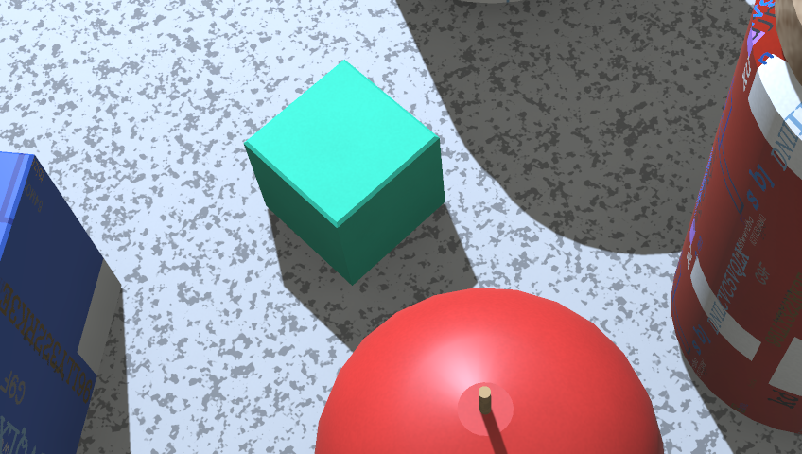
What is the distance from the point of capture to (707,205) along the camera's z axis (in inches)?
10.73

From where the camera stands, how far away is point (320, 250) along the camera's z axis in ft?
1.140

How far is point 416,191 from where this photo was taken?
338 mm

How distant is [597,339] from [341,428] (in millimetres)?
60

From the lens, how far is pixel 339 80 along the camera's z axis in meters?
0.336

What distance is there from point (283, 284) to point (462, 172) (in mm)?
63

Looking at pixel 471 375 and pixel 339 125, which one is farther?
pixel 339 125

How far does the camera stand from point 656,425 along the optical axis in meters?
0.274

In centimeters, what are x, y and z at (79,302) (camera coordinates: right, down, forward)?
(-8.6, 2.0, 32.3)

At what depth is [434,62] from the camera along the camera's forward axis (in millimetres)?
382

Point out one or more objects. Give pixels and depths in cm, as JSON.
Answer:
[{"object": "cube", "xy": [348, 170], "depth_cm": 32.2}]

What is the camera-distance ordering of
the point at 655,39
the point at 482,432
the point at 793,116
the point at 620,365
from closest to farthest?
the point at 793,116 → the point at 482,432 → the point at 620,365 → the point at 655,39

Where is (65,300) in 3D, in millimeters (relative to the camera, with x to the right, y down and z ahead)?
(-87, 19, 314)

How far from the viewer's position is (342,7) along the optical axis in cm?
39.5

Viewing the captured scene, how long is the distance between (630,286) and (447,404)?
107mm

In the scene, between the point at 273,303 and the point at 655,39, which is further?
the point at 655,39

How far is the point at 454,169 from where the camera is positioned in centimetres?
36.4

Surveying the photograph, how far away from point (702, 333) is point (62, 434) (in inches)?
6.62
